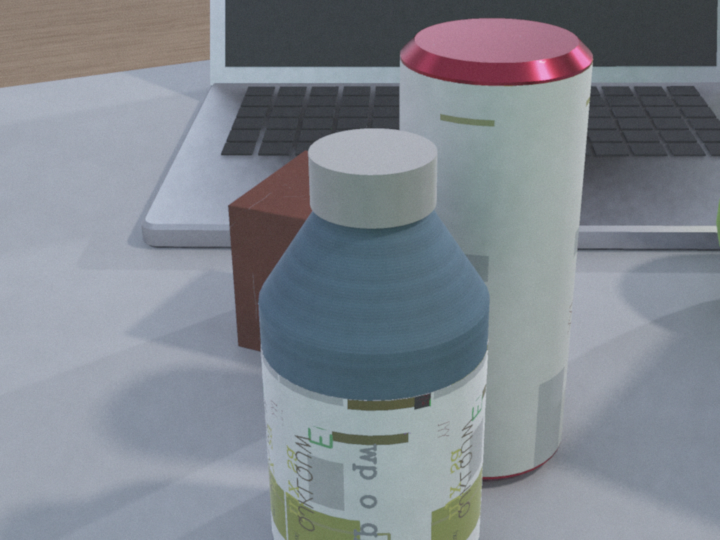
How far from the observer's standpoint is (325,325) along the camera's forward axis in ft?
0.838

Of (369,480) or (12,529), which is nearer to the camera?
(369,480)

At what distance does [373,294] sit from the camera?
0.254m

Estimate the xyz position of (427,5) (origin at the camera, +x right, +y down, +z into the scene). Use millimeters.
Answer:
(40, -159, 672)

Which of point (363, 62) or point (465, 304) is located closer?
point (465, 304)

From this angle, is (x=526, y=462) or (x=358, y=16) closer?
(x=526, y=462)

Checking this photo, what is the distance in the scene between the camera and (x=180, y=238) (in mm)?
497

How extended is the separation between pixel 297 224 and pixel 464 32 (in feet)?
0.337

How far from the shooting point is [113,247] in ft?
1.653

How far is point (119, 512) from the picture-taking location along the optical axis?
13.34 inches

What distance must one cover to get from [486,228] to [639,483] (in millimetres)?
103

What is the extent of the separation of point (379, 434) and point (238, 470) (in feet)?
0.350

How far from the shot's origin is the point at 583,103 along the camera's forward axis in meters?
0.303

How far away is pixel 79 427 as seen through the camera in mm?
379

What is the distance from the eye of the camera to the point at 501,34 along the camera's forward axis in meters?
0.313

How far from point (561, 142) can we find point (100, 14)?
3858 mm

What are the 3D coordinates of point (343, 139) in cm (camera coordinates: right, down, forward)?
(-0.4, -3.1, 26.7)
